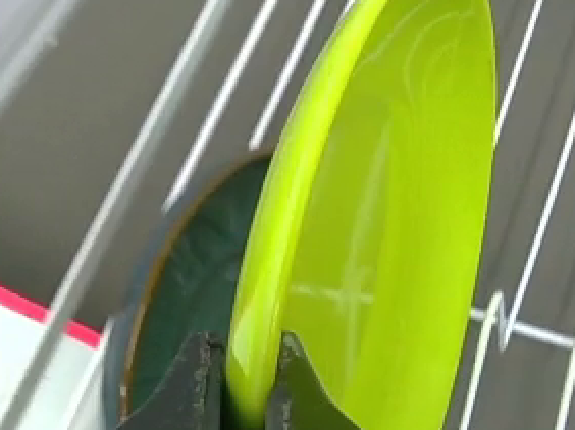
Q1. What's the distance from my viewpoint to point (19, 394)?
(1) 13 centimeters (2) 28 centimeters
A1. 2

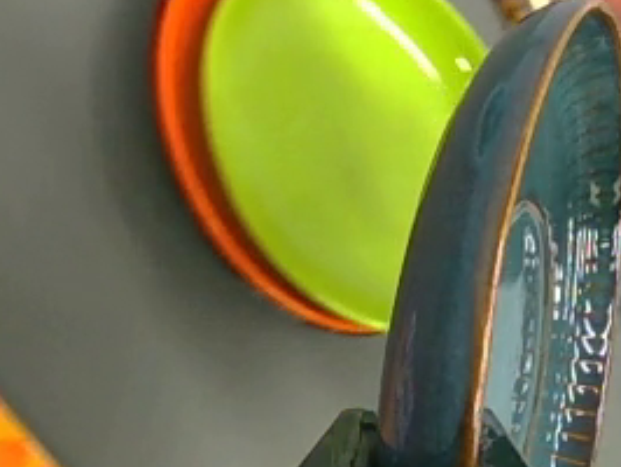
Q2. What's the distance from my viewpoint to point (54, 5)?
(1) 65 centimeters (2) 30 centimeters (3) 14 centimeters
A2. 2

